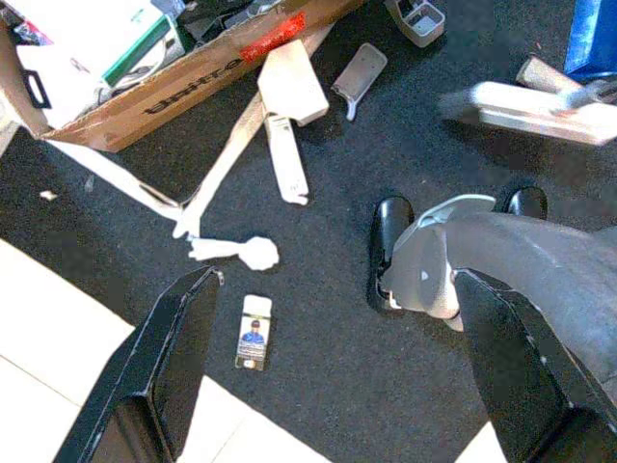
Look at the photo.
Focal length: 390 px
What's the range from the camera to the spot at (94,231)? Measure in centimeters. approximately 62.9 centimeters
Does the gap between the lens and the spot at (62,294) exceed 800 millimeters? no
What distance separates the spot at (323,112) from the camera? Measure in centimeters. approximately 58.1 centimeters
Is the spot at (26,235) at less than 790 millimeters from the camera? yes
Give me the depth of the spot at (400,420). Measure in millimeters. approximately 674 millimeters
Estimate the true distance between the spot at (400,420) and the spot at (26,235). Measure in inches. approximately 27.9 inches
